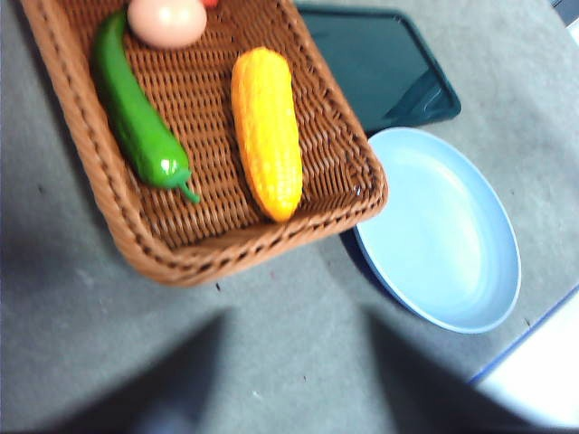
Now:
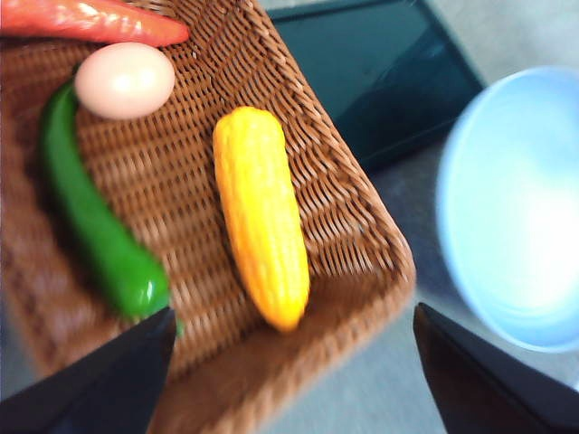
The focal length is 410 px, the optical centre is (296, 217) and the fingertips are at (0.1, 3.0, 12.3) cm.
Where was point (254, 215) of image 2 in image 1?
[263, 125]
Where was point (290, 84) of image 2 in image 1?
[299, 40]
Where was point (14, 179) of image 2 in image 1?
[77, 62]
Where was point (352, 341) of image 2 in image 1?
[335, 222]
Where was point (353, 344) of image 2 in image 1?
[335, 226]
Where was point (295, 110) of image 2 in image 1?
[301, 61]
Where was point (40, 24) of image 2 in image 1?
out of view
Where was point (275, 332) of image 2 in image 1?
[271, 221]
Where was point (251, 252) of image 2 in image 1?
[258, 153]
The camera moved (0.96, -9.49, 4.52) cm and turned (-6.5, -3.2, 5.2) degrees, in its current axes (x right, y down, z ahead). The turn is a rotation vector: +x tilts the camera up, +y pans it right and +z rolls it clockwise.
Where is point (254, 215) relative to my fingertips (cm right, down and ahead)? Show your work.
Same point in image 1: (263, 125)
Lens distortion: small
With the camera's turn undone = (263, 125) rotated by (6.5, 3.2, -5.2) degrees = (275, 78)
Disparity in y = 78 - 215 = -137 px
Pixels from centre = 78 - 217 = -139 px
Depth = (focal length · move down - pixels from centre · move ahead) / disparity = (410 · (-9.49) - (-139) · 4.52) / (-137) = (-3890.9 - (-628.28)) / (-137) = -3262.62 / (-137) = 23.8 cm
Right of the camera = (x - centre x) · depth / focal length = (254 - 296) · 23.8 / 410 = -2.4 cm
Down from the camera = (y - centre y) · depth / focal length = (215 - 217) · 23.8 / 410 = -0.1 cm
Offset = (right, down, depth) - fingertips = (-2.4, -0.1, 23.8) - (0.1, 3.0, 12.3) = (-2.5, -3.1, 11.5) cm
Would closing now pinch that exact spot? no
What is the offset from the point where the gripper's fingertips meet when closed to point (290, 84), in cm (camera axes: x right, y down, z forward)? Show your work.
Same point in image 1: (299, 40)
Lens distortion: small
With the camera's turn undone = (299, 40) rotated by (6.5, 3.2, -5.2) degrees = (304, -19)
Disparity in y = -19 - 84 = -103 px
Pixels from centre = -19 - 217 = -236 px
Depth = (focal length · move down - pixels from centre · move ahead) / disparity = (410 · (-9.49) - (-236) · 4.52) / (-103) = (-3890.9 - (-1066.72)) / (-103) = -2824.18 / (-103) = 27.4 cm
Right of the camera = (x - centre x) · depth / focal length = (290 - 296) · 27.4 / 410 = -0.4 cm
Down from the camera = (y - centre y) · depth / focal length = (84 - 217) · 27.4 / 410 = -8.9 cm
Offset = (right, down, depth) - fingertips = (-0.4, -8.9, 27.4) - (0.1, 3.0, 12.3) = (-0.5, -11.9, 15.1) cm
Would closing now pinch that exact spot? no
